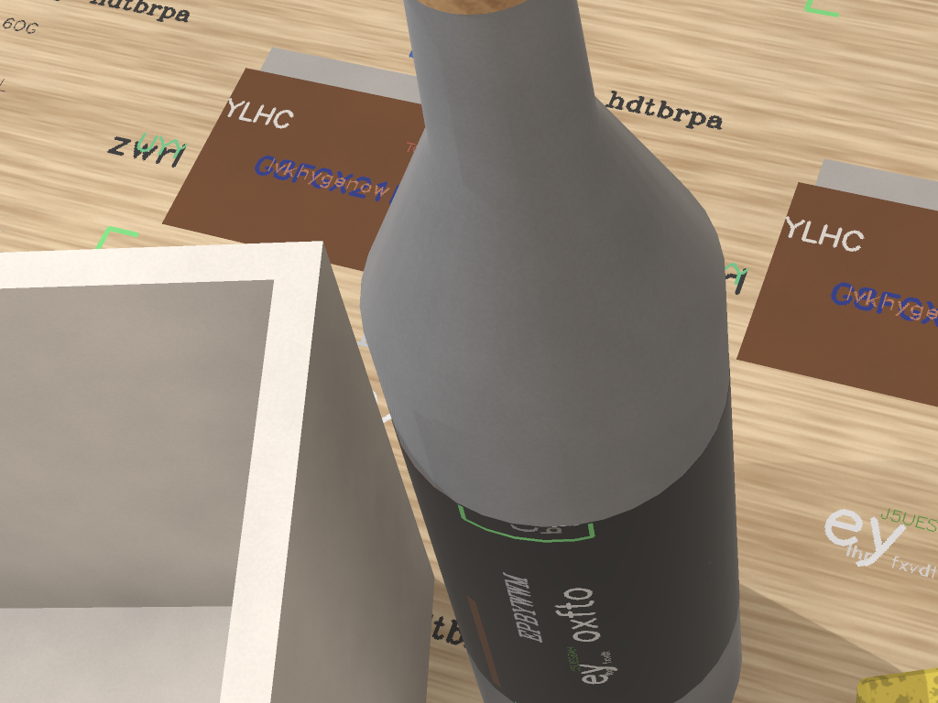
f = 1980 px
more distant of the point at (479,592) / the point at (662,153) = the point at (662,153)
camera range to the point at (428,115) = 13.9 inches
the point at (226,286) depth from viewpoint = 17.4 inches
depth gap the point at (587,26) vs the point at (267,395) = 10.7 inches
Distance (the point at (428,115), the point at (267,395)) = 3.7 inches
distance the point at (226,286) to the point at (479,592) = 3.7 inches
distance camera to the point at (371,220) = 25.9 inches
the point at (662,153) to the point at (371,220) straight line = 3.9 inches
